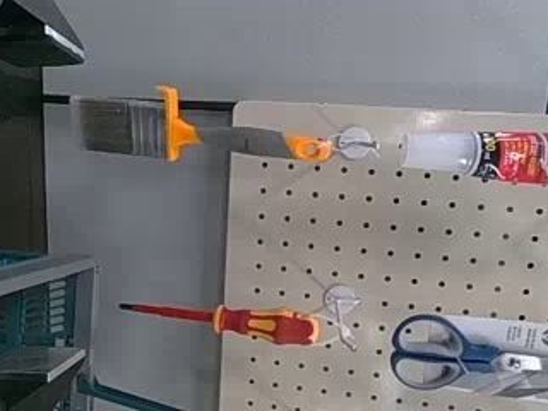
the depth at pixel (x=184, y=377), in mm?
496 mm

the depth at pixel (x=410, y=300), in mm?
411 mm

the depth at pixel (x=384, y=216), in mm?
403 mm

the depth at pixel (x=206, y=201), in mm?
460 mm

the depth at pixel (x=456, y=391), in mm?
419 mm

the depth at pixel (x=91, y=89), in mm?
461 mm

